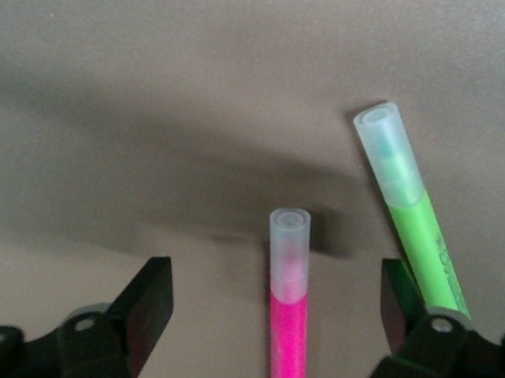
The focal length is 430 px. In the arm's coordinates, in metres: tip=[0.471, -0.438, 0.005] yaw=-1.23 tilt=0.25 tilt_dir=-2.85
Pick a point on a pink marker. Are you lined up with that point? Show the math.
Pink marker: at (291, 337)
Going straight down, the gripper lands at: (277, 283)
Error right in the picture ≈ 0.005 m
Error up in the picture ≈ -0.029 m
Picture right, in the arm's axes = (cos(yaw), sin(yaw)) = (cos(-1.23), sin(-1.23)) = (0.334, -0.942)
Picture up, in the arm's axes = (-sin(yaw), cos(yaw)) = (0.942, 0.334)
Move = error right × picture right + error up × picture up = 0.005 × (0.334, -0.942) + (-0.029) × (0.942, 0.334) = (-0.026, -0.014) m
Target = tip + move = (0.471, -0.438) + (-0.026, -0.014) = (0.445, -0.452) m
Distance to move = √((-0.026)² + (-0.014)²) = 0.030 m
Lined up (within 0.02 m)? 0.030 ≥ 0.02, so no
